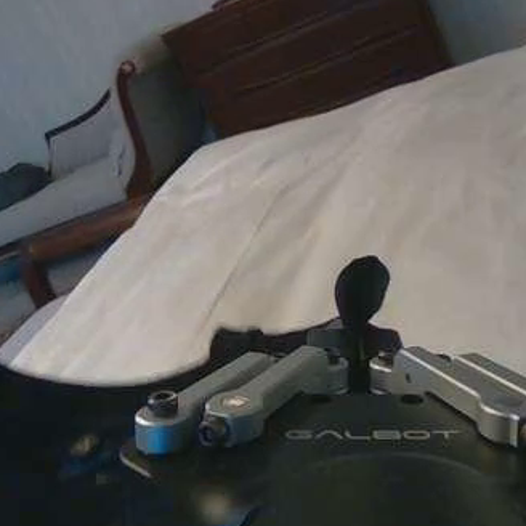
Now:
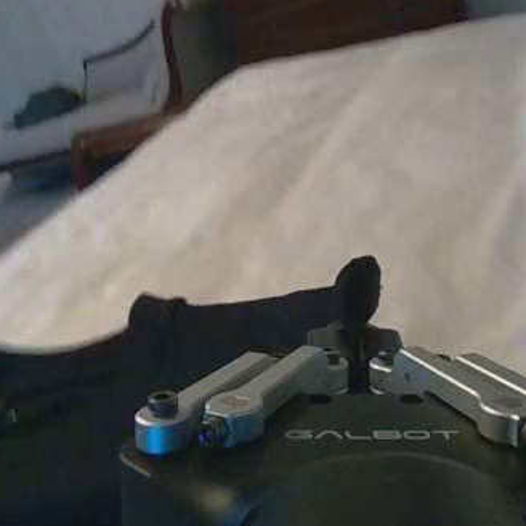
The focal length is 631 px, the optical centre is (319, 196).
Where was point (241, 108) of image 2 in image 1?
[195, 215]
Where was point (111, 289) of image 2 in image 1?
out of view
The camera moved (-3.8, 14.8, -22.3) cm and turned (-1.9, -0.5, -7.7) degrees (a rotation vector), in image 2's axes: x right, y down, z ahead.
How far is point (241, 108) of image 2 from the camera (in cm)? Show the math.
In image 1: (195, 215)
Lens distortion: small
Without the rotation = (195, 215) rotated by (1.9, 0.5, 7.7) degrees = (201, 178)
Shift in y = 178 - 108 = 70 px
Pixels from centre = 178 - 196 = -18 px
Depth = (focal length · move down - pixels from centre · move ahead) / shift = (631 · 14.8 - (-18) · (-22.3)) / 70 = (9338.8 - 401.4) / 70 = 8937.4 / 70 = 127.7 cm
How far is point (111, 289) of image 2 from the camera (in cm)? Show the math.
In image 1: out of view, so can't triangulate
Depth by eye ≈ 66.9 cm
